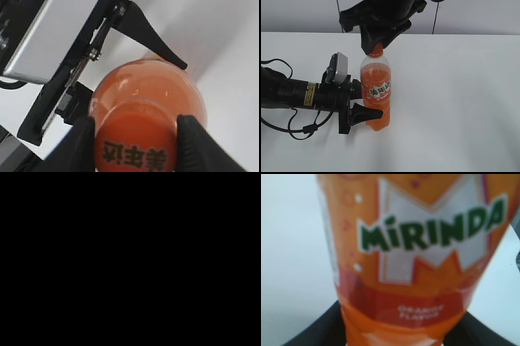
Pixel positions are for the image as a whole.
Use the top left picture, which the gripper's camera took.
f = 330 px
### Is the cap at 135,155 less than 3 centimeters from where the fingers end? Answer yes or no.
yes

